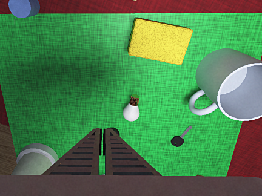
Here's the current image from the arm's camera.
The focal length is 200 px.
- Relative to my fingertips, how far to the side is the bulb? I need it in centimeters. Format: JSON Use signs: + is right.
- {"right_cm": 5.3}
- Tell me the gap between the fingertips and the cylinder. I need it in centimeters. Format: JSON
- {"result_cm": 24.8}
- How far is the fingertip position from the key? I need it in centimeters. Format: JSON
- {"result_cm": 33.0}
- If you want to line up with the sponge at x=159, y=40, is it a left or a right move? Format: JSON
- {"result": "right"}
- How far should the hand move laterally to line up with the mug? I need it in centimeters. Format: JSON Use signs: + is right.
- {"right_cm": 24.4}
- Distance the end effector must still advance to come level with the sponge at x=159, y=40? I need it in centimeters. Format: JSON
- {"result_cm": 19.4}
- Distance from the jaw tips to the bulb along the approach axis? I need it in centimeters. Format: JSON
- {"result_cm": 21.3}
